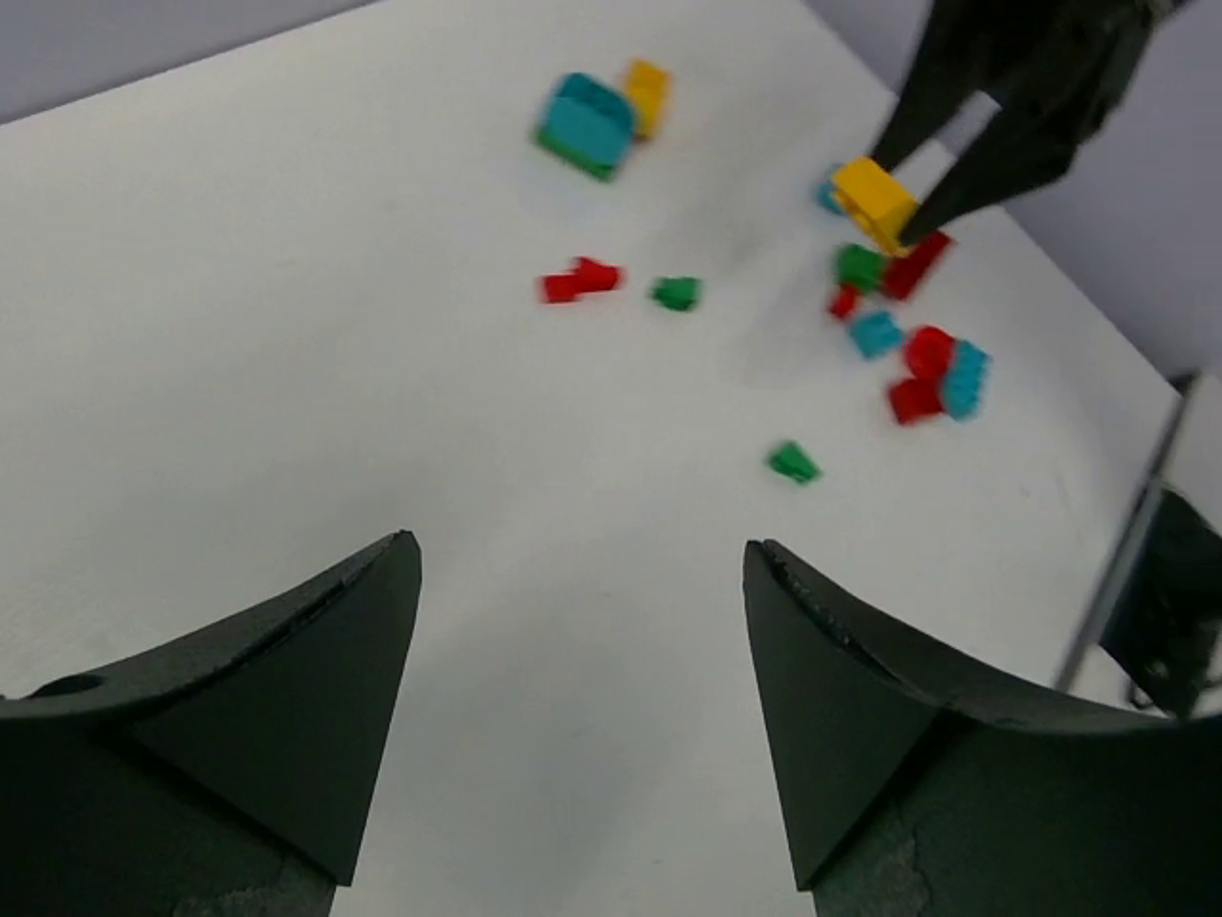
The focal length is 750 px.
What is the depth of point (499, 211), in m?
0.507
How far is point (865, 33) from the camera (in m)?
0.755
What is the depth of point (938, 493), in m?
0.563
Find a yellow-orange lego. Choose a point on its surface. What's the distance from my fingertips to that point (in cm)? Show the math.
Where the fingertips would meet: at (578, 552), depth ≈ 14.9 cm
Yellow-orange lego: at (871, 195), depth ≈ 33.7 cm
Ahead = object depth − fingertip depth = 33.7 − 14.9 = 18.8 cm
Right of the fingertips ≈ 12.5 cm
Down from the fingertips ≈ -13.9 cm
Total distance = √(ahead² + right² + down²) = √(18.8² + 12.5² + (-13.9)²) = 26.5 cm
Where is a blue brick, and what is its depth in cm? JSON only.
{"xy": [875, 333], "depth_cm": 57.6}
